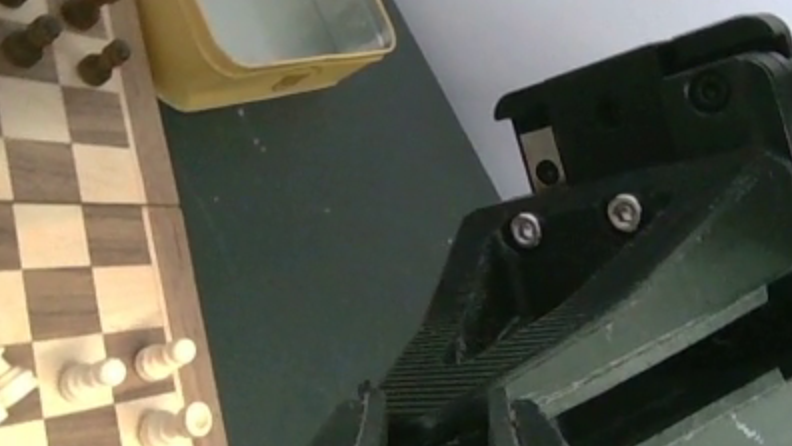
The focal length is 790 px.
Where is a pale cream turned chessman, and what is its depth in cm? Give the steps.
Location: (163, 429)
Edges: (138, 433), (213, 419)
Size in the image = sqrt((213 - 138)^2 + (433 - 419)^2) = 76 px
Actual size ≈ 3.3 cm
Depth = focal length * actual size / size in the image = 790 * 3.3 / 76 = 34.3 cm
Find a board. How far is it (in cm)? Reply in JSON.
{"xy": [17, 179], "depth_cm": 32.4}
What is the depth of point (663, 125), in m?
0.15
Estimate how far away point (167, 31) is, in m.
0.42
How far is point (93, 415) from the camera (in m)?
0.31
